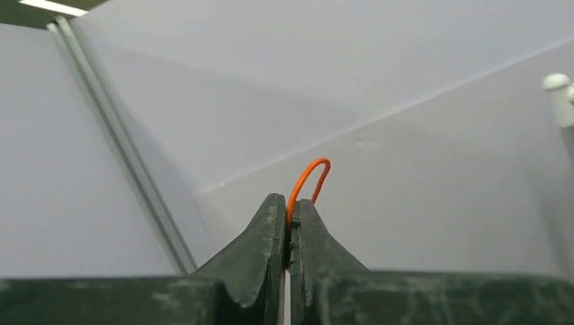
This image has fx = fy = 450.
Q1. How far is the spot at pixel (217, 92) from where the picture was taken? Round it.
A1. 75 centimetres

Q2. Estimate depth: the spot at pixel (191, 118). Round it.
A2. 76 centimetres

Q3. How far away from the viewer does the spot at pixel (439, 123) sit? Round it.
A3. 72 centimetres

